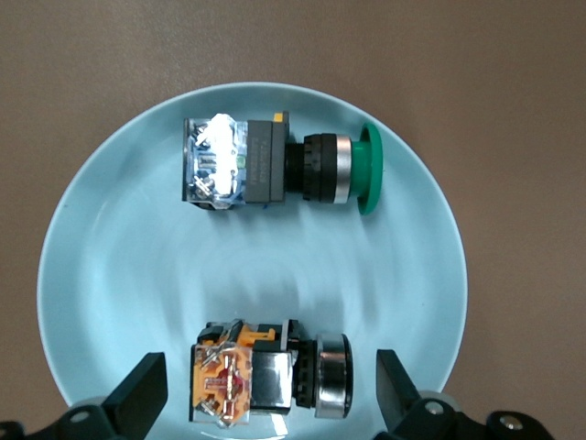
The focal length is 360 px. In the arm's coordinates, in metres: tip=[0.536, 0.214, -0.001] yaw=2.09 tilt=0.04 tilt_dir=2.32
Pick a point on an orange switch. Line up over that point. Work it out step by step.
Orange switch: pixel (239, 378)
Where the gripper would land: (273, 358)
Gap right in the image ≈ -0.014 m
Gap up in the image ≈ 0.000 m
Image right, in the arm's axes = (cos(yaw), sin(yaw)) = (cos(2.09), sin(2.09)) = (-0.496, 0.868)
Image up, in the arm's axes = (-sin(yaw), cos(yaw)) = (-0.868, -0.496)
Move = gap right * image right + gap up * image up = -0.014 * (-0.496, 0.868) + 0.000 * (-0.868, -0.496) = (0.007, -0.012) m
New position = tip + move = (0.536, 0.214) + (0.007, -0.012) = (0.543, 0.202) m
Length of the move = sqrt(0.007^2 + (-0.012)^2) = 0.014 m
Lined up before moving (within 0.02 m)? 0.014 < 0.02, so yes
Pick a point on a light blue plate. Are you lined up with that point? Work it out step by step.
Light blue plate: pixel (110, 274)
Where the gripper would land: (273, 358)
Gap right in the image ≈ -0.076 m
Gap up in the image ≈ 0.041 m
Image right, in the arm's axes = (cos(yaw), sin(yaw)) = (cos(2.09), sin(2.09)) = (-0.496, 0.868)
Image up, in the arm's axes = (-sin(yaw), cos(yaw)) = (-0.868, -0.496)
Move = gap right * image right + gap up * image up = -0.076 * (-0.496, 0.868) + 0.041 * (-0.868, -0.496) = (0.002, -0.086) m
New position = tip + move = (0.536, 0.214) + (0.002, -0.086) = (0.538, 0.128) m
Length of the move = sqrt(0.002^2 + (-0.086)^2) = 0.086 m
Lined up (within 0.02 m)? 0.086 >= 0.02, so no
